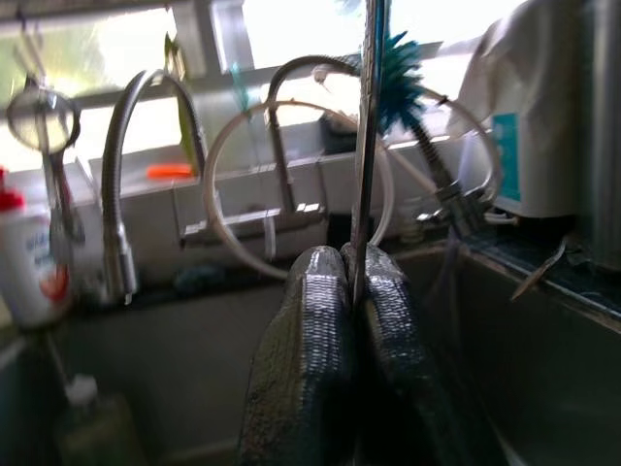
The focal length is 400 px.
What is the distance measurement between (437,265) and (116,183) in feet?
1.279

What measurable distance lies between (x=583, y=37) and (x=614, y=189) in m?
0.135

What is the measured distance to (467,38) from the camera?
0.494 metres

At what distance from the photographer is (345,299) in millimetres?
70

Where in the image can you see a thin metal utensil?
(367, 146)

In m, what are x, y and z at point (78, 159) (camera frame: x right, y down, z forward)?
(-0.304, -0.091, 0.492)

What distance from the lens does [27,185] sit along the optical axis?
471mm

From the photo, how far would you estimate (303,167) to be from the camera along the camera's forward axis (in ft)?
1.656

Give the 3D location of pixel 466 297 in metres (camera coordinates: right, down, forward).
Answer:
(0.193, 0.086, 0.490)

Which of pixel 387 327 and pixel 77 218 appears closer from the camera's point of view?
pixel 387 327

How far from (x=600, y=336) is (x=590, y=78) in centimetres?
21.2

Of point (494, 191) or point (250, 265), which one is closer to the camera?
point (494, 191)

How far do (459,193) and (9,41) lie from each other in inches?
22.05

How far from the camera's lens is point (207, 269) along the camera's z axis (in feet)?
1.637

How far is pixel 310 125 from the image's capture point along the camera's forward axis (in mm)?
545

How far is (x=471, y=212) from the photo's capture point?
1.198 feet

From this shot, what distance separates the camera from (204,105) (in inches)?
20.29

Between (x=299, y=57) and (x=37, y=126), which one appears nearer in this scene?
(x=299, y=57)
